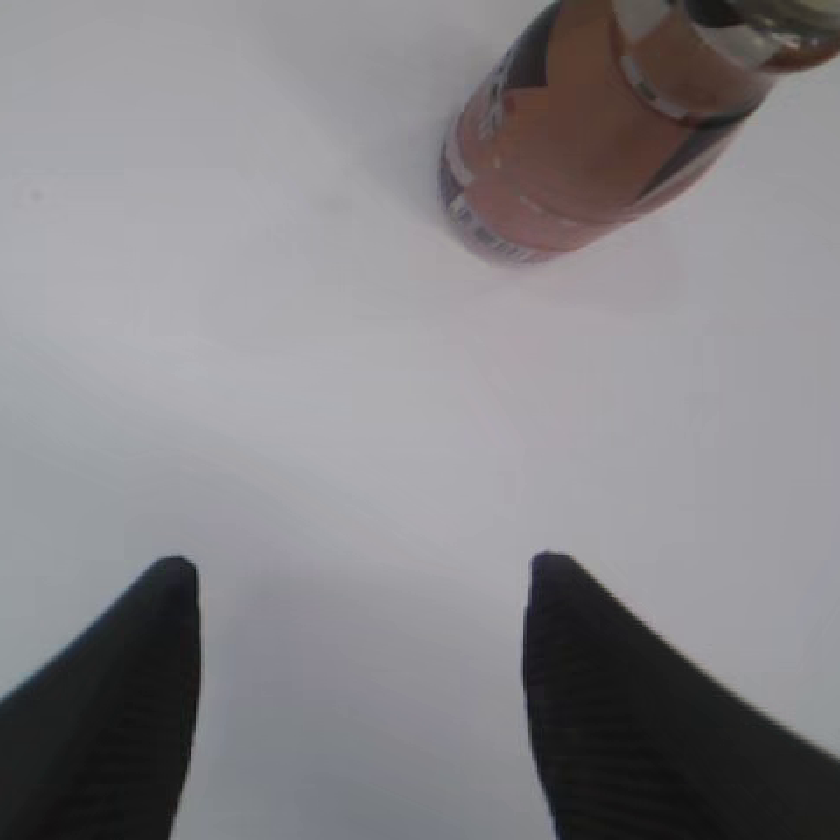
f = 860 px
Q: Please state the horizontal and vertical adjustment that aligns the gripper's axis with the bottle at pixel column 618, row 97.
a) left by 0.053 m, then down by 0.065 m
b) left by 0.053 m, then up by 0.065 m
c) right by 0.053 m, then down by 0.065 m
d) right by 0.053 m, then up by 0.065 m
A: d)
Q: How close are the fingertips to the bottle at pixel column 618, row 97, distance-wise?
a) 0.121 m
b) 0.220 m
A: a)
